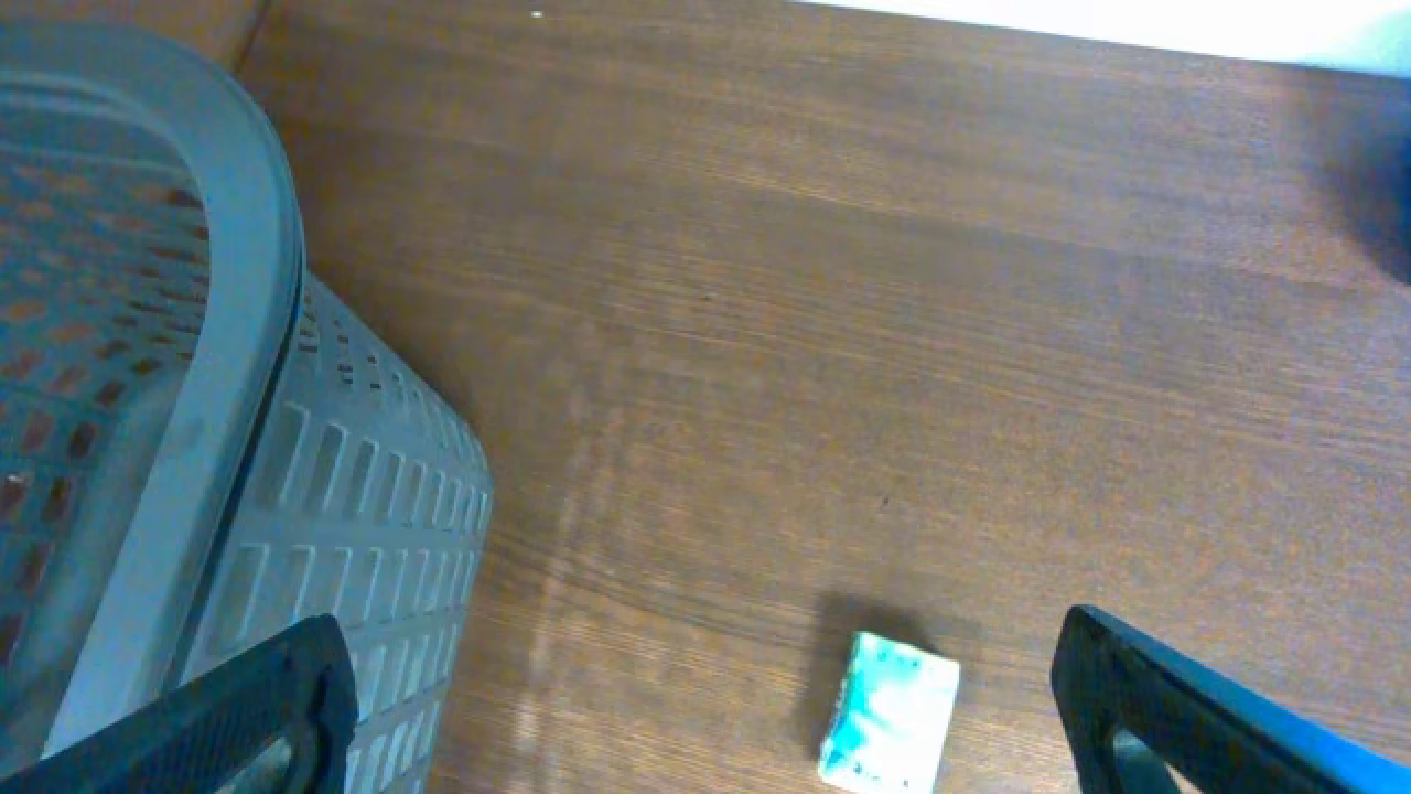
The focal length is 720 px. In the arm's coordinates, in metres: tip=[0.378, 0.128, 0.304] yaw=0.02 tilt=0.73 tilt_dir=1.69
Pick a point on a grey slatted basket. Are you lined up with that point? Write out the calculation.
Grey slatted basket: pixel (248, 475)
Going straight down, the gripper lands at: (753, 612)
Offset right in the image: about -0.102 m
Offset up in the image: about 0.031 m
Image right, in the arm's axes = (cos(yaw), sin(yaw)) = (cos(0.02), sin(0.02)) = (1.000, 0.020)
Image up, in the arm's axes = (-sin(yaw), cos(yaw)) = (-0.020, 1.000)
Move = offset right * image right + offset up * image up = -0.102 * (1.000, 0.020) + 0.031 * (-0.020, 1.000) = (-0.103, 0.029) m
Target = tip + move = (0.378, 0.128) + (-0.103, 0.029) = (0.275, 0.157) m
Distance to move = sqrt((-0.103)^2 + 0.029^2) = 0.107 m
Lined up (within 0.02 m)? 0.107 >= 0.02, so no
